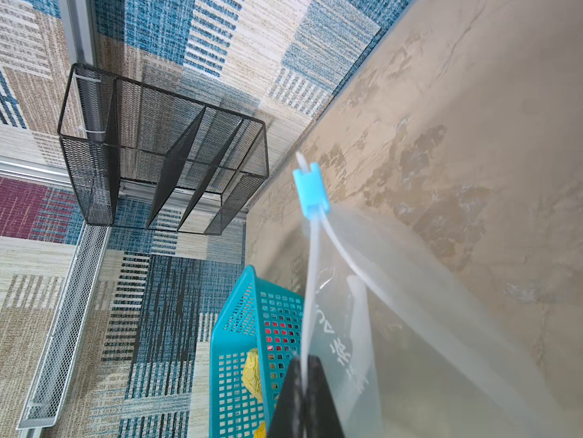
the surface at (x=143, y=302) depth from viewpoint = 71.0 centimeters
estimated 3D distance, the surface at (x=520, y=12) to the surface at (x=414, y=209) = 18.2 centimeters
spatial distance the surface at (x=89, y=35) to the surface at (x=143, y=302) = 55.3 centimeters
